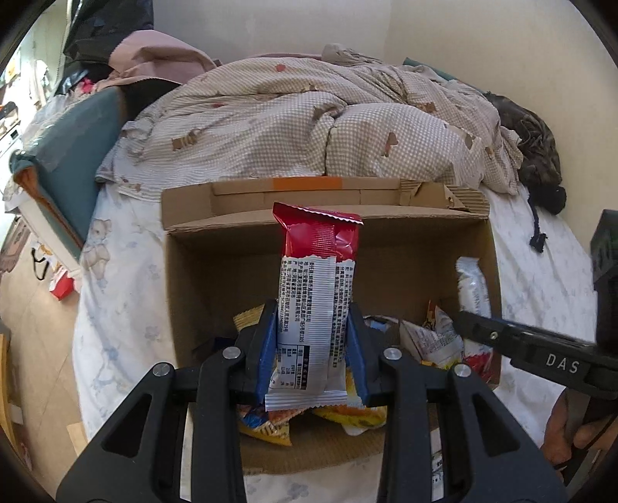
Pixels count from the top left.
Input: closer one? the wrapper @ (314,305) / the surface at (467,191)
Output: The wrapper @ (314,305).
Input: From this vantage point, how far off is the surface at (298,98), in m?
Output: 0.418 m.
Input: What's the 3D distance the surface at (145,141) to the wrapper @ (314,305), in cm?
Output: 60.0 cm.
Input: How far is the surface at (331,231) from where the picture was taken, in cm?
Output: 11.0 cm.
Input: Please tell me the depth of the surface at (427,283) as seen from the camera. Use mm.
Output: 273 mm.
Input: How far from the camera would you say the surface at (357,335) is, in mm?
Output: 92 mm.
